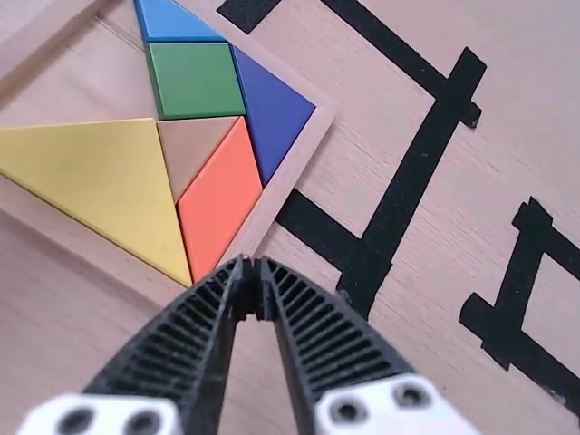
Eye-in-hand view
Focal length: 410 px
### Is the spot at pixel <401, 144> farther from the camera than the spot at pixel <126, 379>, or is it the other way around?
the spot at pixel <401, 144>

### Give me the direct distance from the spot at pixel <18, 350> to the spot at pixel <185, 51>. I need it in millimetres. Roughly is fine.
130mm

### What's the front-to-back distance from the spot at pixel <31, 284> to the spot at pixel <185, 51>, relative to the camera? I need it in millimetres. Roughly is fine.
38mm

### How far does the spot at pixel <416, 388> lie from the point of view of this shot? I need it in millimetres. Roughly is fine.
79mm

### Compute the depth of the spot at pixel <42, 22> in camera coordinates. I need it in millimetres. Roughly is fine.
165mm

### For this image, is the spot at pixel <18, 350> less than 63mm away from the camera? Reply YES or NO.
NO

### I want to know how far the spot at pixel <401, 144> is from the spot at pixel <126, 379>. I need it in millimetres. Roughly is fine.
178mm

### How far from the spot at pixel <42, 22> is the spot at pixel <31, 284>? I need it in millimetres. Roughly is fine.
105mm

